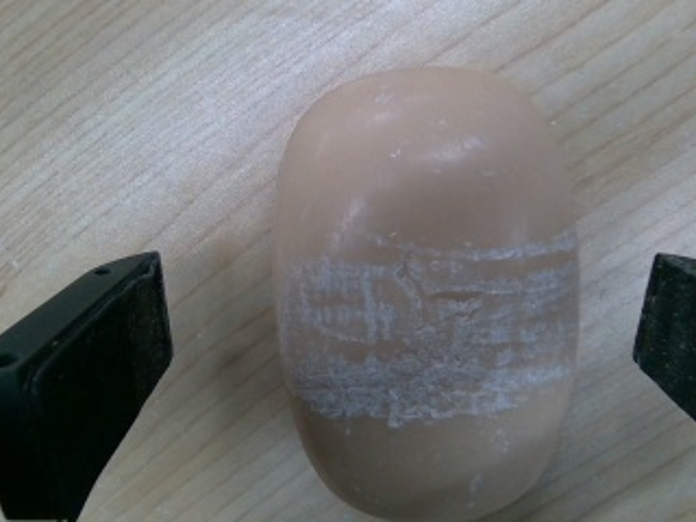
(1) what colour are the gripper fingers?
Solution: black
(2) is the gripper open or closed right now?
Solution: the gripper is open, with its two fingers apart.
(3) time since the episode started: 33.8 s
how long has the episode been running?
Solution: 33.8 s
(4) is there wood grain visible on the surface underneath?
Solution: yes, the surface has visible wood grain lines.
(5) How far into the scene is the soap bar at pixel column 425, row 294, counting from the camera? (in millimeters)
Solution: 70 millimeters.
